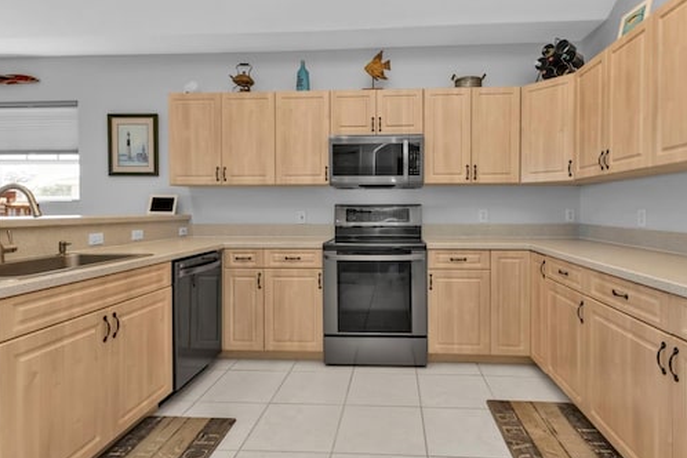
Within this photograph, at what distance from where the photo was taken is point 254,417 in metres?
2.38

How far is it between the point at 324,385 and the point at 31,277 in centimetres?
185

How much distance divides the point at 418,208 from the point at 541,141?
3.72 ft

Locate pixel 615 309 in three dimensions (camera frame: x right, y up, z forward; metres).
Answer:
(1.27, -0.37, 1.90)

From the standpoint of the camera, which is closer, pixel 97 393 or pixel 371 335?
pixel 97 393

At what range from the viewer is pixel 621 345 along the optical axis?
1.85 metres

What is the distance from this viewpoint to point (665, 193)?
249 cm

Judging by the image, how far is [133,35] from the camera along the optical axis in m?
3.53

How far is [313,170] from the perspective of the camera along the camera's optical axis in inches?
136

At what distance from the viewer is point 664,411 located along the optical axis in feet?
5.04

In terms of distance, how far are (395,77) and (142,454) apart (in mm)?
3386

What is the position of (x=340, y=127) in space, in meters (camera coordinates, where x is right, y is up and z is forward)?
(-0.03, 0.85, 3.42)

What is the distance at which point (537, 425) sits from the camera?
225 cm

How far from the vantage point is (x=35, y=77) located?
4.13m

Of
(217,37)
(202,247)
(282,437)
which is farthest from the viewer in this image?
(217,37)

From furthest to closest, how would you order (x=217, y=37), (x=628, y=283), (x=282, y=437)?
(x=217, y=37) > (x=282, y=437) > (x=628, y=283)

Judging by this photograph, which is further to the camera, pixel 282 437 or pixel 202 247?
pixel 202 247

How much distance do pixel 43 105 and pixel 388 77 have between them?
3.45m

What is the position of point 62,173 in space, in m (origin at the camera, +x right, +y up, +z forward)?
(-2.85, 0.57, 4.21)

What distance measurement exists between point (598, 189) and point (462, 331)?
1.63m

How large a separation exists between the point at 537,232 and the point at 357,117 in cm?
191

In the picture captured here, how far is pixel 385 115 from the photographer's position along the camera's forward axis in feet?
11.1

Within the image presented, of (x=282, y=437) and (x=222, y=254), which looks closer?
(x=282, y=437)
